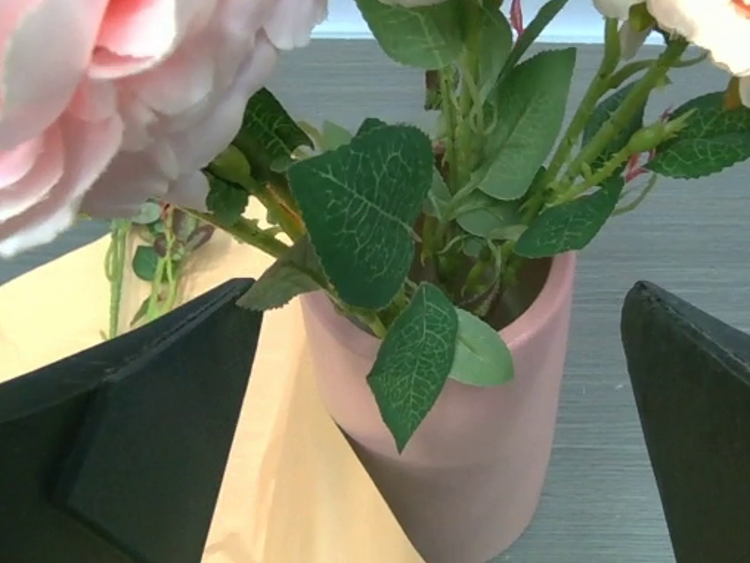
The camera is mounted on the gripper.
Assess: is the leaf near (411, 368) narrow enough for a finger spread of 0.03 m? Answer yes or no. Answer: Yes.
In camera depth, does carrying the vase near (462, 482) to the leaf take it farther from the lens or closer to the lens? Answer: Closer.
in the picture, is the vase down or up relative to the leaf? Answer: Down.
